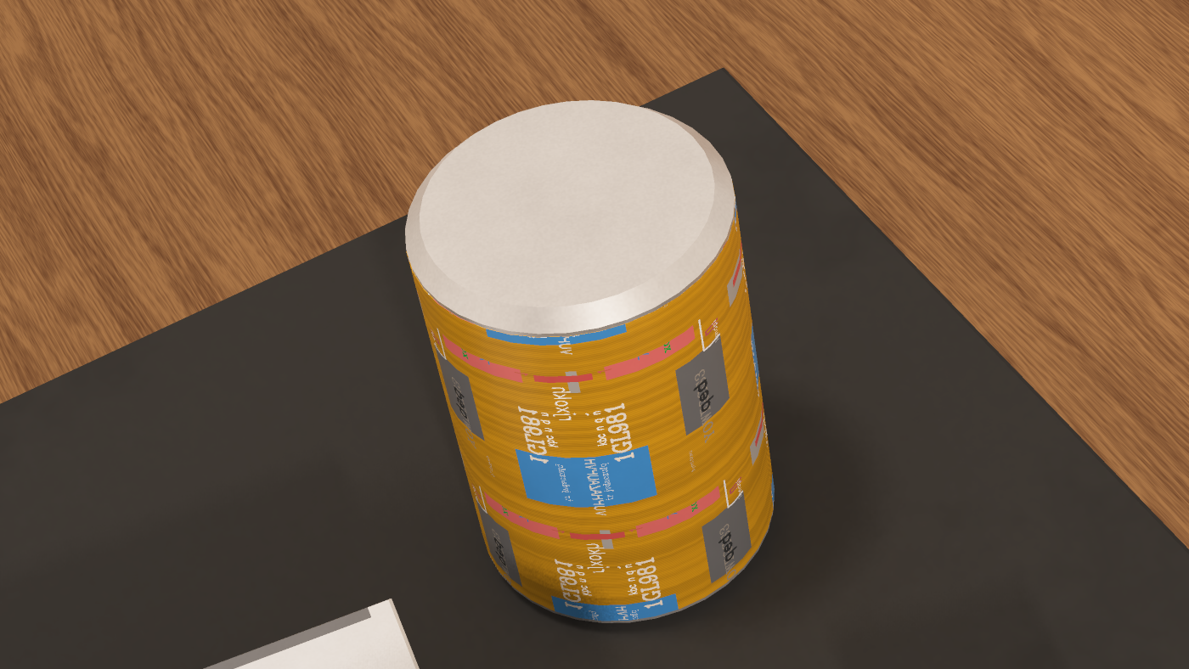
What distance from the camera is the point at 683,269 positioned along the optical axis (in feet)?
1.752

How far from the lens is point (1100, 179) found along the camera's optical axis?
6.621ft

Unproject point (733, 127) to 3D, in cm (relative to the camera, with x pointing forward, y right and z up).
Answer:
(72.5, 4.0, 6.0)

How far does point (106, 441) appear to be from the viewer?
2.210ft

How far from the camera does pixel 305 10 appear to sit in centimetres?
231.5

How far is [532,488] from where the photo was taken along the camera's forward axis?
1.876 feet

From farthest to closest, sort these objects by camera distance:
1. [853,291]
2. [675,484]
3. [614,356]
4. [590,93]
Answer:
[590,93], [853,291], [675,484], [614,356]

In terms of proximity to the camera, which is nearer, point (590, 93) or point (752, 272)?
point (752, 272)

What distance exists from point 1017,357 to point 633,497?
1365 millimetres

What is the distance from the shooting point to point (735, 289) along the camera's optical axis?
21.86 inches

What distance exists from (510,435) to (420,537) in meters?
0.084

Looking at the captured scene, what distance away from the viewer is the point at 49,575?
0.643 metres

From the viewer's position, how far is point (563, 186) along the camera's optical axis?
55.5cm

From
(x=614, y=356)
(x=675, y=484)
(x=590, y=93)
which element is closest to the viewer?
(x=614, y=356)

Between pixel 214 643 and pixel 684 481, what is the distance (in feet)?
0.433

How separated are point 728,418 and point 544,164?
2.83 inches

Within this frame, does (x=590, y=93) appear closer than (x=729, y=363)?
No

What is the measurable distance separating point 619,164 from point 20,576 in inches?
8.00

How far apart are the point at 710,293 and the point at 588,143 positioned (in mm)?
48

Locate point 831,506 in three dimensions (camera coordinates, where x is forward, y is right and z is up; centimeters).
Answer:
(62.3, 5.9, -4.3)

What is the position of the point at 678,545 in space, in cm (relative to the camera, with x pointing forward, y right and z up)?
(58.6, 2.0, -4.9)

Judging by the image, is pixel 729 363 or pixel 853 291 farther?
pixel 853 291

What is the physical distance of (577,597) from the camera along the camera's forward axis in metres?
0.598
